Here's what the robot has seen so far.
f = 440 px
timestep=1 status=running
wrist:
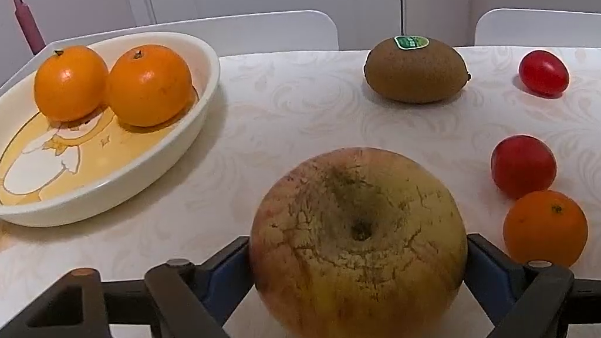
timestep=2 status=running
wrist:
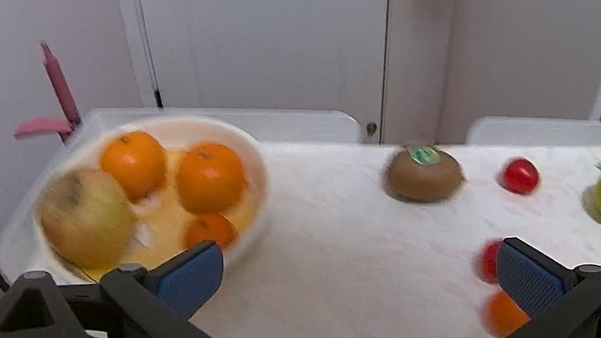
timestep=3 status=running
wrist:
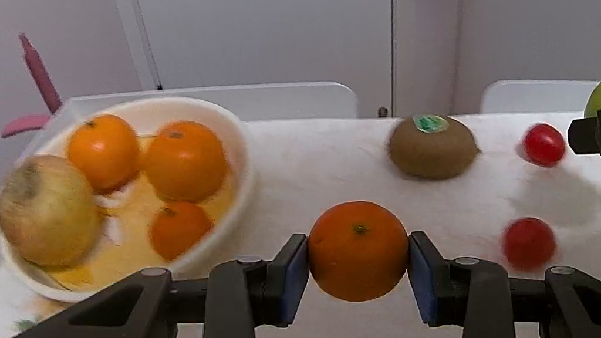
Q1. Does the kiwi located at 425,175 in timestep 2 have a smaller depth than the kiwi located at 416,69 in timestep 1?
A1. nope

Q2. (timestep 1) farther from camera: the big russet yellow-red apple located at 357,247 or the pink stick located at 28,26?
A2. the pink stick

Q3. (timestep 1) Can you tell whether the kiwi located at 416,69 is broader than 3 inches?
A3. nope

